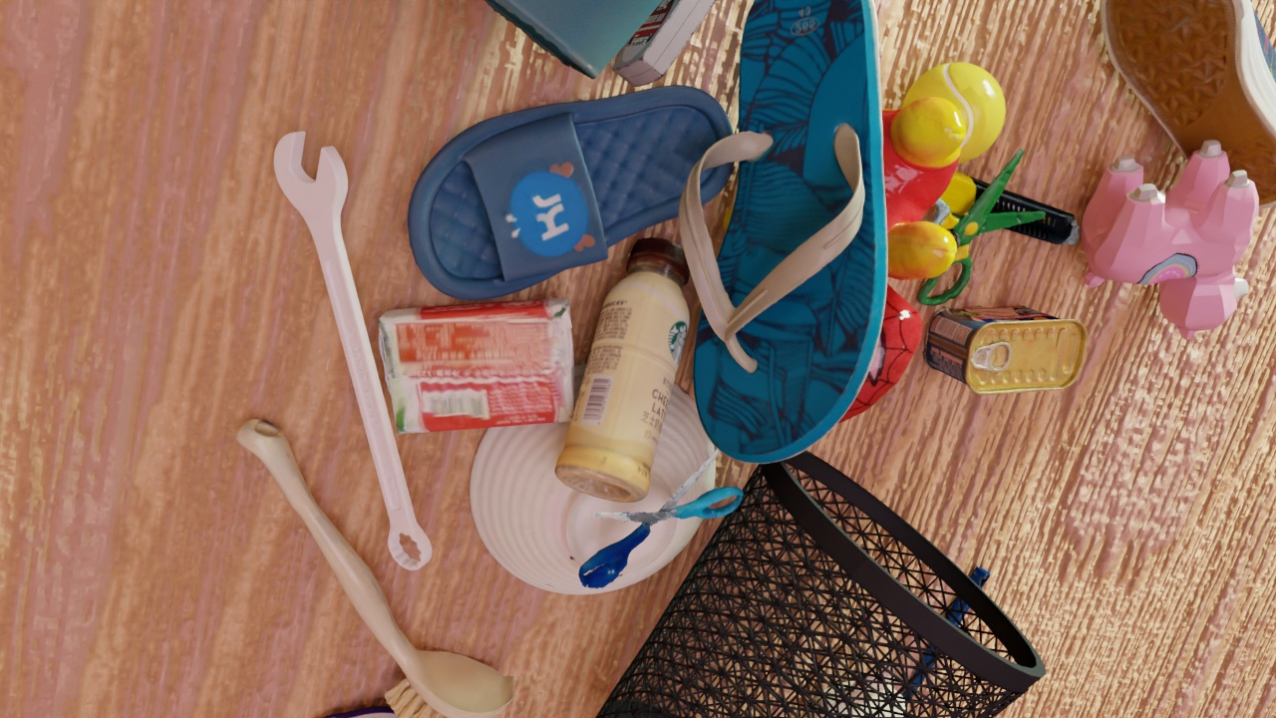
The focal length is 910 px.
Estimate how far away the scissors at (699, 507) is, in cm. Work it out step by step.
Edge pixels: (580, 581), (739, 488)
Physical span across the view ~ 11.1 cm
Apparent span = sqrt((739 - 580)**2 + (581 - 488)**2) = 184 px
Distance from the camera = focal length * physical span / apparent span = 910 * 11.1 / 184 = 54.9 cm
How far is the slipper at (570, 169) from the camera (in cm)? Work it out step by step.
Edge pixels: (408, 236), (731, 130)
Physical span across the view ~ 20.4 cm
Apparent span = sqrt((731 - 408)**2 + (236 - 130)**2) = 340 px
Distance from the camera = focal length * physical span / apparent span = 910 * 20.4 / 340 = 54.6 cm
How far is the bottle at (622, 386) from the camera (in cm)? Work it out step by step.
Edge pixels: (661, 239), (597, 497)
Physical span across the view ~ 16.4 cm
Apparent span = sqrt((661 - 597)**2 + (497 - 239)**2) = 266 px
Distance from the camera = focal length * physical span / apparent span = 910 * 16.4 / 266 = 56.1 cm
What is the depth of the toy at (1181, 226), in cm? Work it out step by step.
Edge pixels: (1206, 140), (1204, 329)
Physical span across the view ~ 14.1 cm
Apparent span = sqrt((1206 - 1204)**2 + (329 - 140)**2) = 189 px
Distance from the camera = focal length * physical span / apparent span = 910 * 14.1 / 189 = 67.9 cm
